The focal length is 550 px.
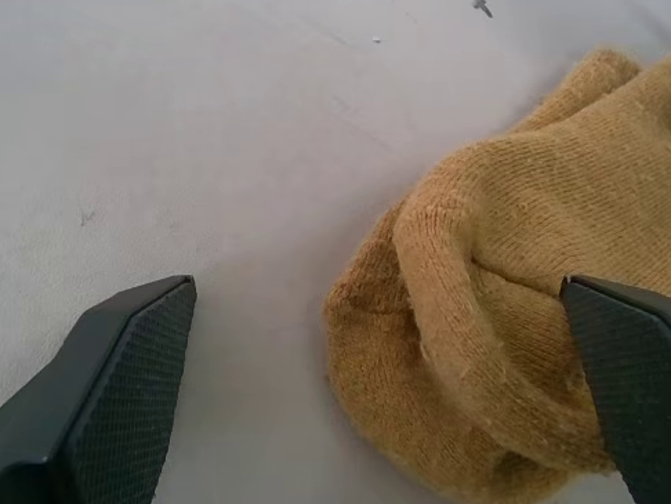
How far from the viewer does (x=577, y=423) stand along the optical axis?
8.8cm

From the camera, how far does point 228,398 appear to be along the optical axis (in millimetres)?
96

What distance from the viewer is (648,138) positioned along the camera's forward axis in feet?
0.461

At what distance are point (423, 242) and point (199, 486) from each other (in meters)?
0.055

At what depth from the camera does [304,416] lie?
0.098 metres

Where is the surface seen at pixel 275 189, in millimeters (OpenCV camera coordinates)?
(-13, -14, 119)

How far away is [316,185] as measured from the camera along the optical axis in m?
0.123

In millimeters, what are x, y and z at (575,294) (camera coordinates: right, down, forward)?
(42, 8, 96)

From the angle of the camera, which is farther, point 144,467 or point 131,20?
point 131,20

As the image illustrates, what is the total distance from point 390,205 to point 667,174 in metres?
0.073

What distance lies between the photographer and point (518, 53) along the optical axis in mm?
177

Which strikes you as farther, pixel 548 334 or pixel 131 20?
pixel 131 20

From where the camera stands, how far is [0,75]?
4.30 inches

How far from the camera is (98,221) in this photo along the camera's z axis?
0.103 meters

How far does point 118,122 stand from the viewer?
114 millimetres

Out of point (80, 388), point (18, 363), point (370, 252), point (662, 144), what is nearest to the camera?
point (80, 388)

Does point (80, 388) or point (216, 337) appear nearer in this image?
point (80, 388)

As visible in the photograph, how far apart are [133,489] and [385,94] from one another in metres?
0.113

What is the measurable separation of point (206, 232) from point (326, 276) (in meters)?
0.026

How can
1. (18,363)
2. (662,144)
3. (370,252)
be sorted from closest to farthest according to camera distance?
(18,363) → (370,252) → (662,144)

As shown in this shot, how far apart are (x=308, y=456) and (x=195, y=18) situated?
0.349 ft

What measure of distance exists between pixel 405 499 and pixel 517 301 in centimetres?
4.3

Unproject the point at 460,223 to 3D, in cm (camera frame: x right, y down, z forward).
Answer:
(2.3, -0.5, 10.2)
